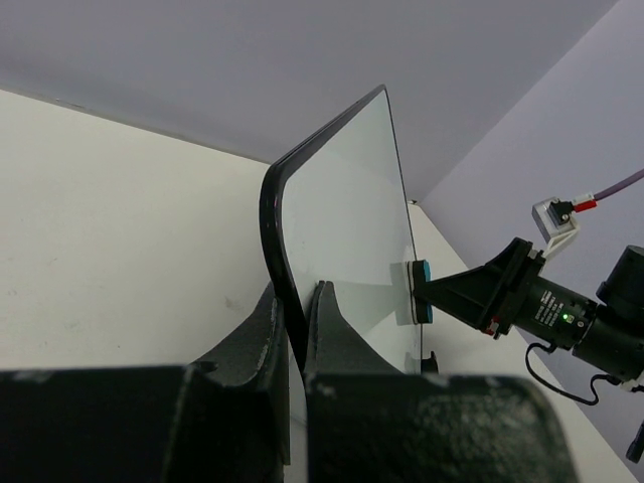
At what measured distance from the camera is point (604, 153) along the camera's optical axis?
0.726 meters

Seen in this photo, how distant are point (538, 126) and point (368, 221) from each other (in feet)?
2.434

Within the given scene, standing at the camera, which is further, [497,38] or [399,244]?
[497,38]

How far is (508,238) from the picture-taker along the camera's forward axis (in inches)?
32.84

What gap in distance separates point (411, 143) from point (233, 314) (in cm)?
57.6

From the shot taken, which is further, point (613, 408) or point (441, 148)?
point (441, 148)

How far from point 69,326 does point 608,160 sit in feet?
2.831

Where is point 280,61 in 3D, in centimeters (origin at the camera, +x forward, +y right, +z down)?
(54.3, -5.5, -25.4)

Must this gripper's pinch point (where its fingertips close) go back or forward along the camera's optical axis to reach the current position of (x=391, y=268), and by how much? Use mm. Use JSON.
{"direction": "forward", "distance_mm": 173}

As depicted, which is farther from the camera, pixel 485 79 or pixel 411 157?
pixel 411 157

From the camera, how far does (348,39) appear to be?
1.839 feet

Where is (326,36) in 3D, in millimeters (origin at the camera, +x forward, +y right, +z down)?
(542, 9, -288)

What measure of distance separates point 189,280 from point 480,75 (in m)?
0.661

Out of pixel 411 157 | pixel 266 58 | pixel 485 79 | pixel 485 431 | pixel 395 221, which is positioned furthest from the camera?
pixel 411 157

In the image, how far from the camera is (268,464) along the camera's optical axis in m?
0.072

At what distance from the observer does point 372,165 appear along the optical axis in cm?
28.1

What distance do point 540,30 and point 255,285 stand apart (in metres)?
0.705

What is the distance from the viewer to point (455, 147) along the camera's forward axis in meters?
0.873

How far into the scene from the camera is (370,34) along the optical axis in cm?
57.0

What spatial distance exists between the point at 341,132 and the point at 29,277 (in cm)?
24.0

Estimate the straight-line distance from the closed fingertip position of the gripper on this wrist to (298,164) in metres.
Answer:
0.047

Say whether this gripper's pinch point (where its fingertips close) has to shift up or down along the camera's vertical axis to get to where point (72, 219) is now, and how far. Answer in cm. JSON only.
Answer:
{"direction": "up", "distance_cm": 3.9}

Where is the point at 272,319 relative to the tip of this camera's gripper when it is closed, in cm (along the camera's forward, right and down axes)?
(-4.4, -0.8, 0.2)

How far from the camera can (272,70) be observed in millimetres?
549

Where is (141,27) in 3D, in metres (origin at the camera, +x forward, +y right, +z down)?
(0.440, -0.201, -0.245)

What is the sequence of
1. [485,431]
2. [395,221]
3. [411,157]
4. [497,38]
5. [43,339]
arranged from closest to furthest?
[485,431]
[43,339]
[395,221]
[497,38]
[411,157]

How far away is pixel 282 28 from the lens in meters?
0.507
